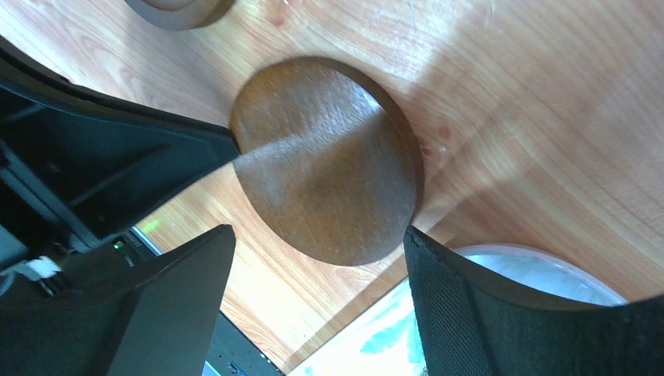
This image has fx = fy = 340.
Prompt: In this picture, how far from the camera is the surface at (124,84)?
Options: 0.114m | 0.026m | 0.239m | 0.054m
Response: 0.239m

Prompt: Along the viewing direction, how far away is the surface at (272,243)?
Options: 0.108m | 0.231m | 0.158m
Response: 0.231m

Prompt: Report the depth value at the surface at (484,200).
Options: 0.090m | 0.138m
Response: 0.138m

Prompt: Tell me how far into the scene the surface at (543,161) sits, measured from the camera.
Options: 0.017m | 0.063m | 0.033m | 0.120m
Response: 0.120m

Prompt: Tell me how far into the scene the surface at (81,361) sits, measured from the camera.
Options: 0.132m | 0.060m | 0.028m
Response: 0.060m

